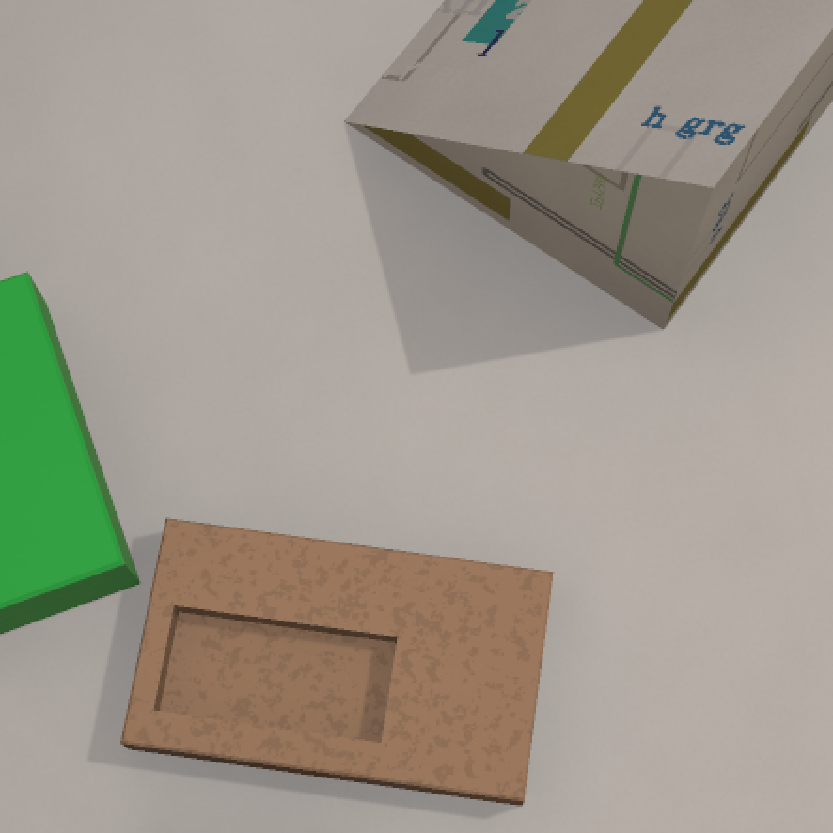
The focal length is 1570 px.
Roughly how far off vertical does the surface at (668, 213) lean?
0°

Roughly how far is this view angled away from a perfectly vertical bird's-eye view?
20°

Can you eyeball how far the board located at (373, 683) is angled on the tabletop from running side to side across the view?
8°

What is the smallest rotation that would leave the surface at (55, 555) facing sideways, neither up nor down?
90°

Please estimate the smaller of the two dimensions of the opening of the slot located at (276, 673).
2 cm

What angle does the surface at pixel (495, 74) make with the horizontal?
37°

